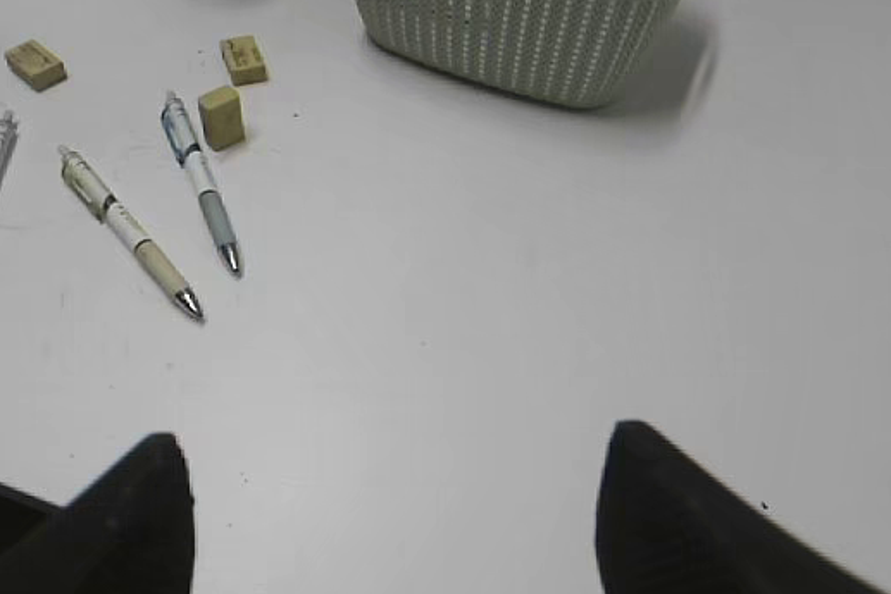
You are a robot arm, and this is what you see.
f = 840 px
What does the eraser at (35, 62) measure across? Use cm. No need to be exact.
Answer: About 3 centimeters.
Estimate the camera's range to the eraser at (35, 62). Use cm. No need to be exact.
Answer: Depth: 51 centimeters.
